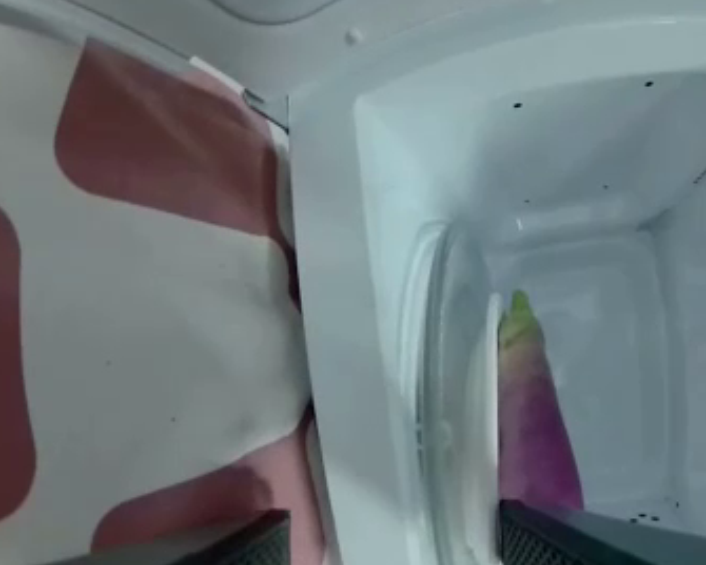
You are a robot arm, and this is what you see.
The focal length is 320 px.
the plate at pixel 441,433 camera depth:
0.10 m
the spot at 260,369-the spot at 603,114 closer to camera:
the spot at 260,369
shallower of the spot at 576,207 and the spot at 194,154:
the spot at 194,154
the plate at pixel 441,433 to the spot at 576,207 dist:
0.24 m
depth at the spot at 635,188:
0.19 m
